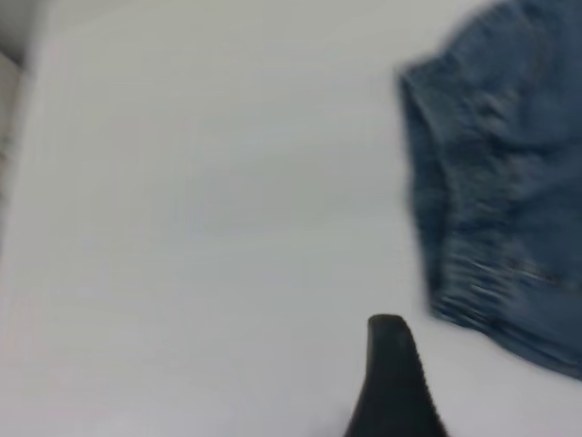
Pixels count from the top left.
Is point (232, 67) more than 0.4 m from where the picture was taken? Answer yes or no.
yes
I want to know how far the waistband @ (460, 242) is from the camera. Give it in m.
0.435
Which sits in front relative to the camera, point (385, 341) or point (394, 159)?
point (385, 341)
